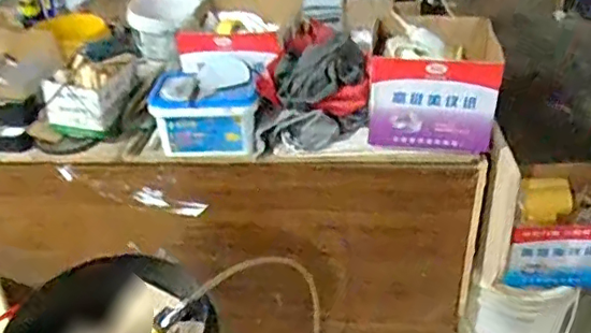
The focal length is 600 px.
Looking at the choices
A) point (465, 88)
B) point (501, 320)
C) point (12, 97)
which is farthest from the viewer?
point (501, 320)

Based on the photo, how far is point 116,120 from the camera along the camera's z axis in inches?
54.30

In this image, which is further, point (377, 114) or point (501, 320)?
point (501, 320)

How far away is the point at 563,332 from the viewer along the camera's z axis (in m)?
1.662

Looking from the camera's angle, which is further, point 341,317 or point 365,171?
point 341,317

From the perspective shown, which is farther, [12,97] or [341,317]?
[341,317]

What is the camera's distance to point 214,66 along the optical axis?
141.1 cm

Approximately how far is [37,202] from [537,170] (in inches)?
50.84

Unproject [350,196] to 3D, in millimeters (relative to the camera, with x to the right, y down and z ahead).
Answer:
(129, 69, 1393)

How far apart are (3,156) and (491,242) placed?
3.883ft

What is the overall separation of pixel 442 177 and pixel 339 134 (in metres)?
0.254

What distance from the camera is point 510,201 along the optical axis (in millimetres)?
1394

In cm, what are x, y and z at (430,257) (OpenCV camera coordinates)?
(34.6, 23.3, 153.4)

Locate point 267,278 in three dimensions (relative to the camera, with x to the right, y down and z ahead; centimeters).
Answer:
(-7.8, 30.7, 163.7)

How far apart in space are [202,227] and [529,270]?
32.42 inches

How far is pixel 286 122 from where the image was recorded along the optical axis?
1326 mm

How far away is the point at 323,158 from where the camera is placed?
1.348m

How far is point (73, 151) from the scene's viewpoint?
1.391 meters

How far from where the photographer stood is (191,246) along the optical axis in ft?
4.956

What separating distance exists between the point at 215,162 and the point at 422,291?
680mm

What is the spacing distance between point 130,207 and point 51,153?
0.222m

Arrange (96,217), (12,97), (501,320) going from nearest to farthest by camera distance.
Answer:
(12,97), (96,217), (501,320)

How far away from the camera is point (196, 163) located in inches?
53.83
